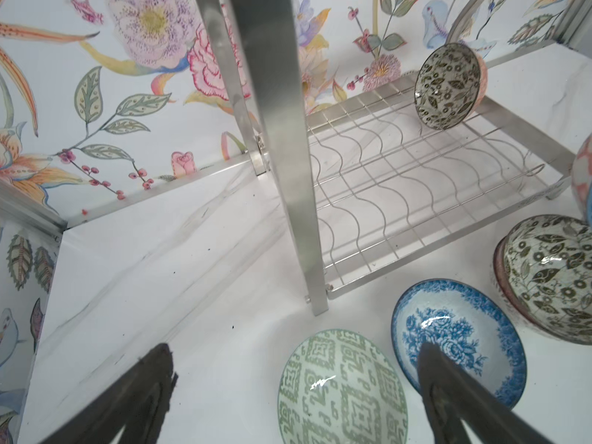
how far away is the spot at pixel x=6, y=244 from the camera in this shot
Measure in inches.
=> 17
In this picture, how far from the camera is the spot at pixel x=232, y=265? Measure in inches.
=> 15
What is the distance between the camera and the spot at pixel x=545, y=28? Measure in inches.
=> 23
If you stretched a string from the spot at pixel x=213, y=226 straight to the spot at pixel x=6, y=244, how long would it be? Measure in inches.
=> 14
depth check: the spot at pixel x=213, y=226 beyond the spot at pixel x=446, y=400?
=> yes
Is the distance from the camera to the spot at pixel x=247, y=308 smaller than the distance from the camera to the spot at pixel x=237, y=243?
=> yes
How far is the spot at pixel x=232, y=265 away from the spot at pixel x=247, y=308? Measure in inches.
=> 3
